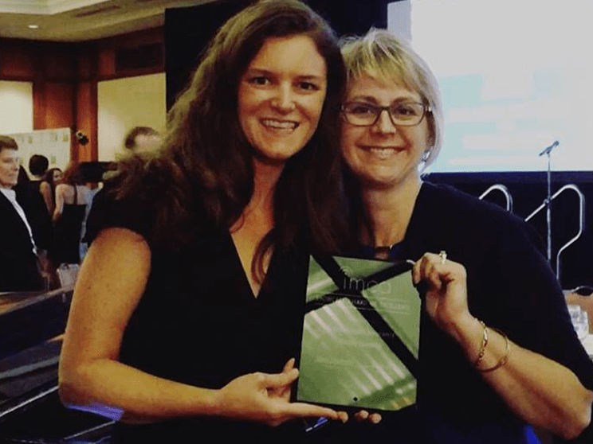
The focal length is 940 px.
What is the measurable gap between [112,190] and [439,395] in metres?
0.59

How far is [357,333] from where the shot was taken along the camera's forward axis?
1359 mm

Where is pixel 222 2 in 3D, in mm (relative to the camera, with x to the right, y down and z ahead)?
(-674, -2010, 8599)

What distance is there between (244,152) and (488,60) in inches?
207

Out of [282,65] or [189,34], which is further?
[189,34]

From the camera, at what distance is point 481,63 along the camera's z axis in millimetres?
6445

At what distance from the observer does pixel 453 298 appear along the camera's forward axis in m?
1.34

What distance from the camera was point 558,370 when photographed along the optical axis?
1.39 metres

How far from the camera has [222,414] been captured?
128 centimetres

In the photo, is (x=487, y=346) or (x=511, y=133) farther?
(x=511, y=133)

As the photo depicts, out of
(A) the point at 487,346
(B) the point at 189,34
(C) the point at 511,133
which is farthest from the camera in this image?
(B) the point at 189,34

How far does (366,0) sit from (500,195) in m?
2.00

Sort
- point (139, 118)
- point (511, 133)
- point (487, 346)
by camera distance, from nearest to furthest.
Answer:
1. point (487, 346)
2. point (511, 133)
3. point (139, 118)

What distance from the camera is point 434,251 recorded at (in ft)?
4.79

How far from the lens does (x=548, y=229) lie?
5820mm

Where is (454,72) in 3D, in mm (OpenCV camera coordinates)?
(1113, -1057, 6567)

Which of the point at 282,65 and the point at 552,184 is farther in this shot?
the point at 552,184

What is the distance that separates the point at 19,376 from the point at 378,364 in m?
0.97

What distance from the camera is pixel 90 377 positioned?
1336mm

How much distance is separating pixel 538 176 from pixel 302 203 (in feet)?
16.4

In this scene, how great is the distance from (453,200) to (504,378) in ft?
1.00

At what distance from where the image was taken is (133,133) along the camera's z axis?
5.06 metres

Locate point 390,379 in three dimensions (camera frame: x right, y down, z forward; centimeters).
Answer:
(14, 23, 135)
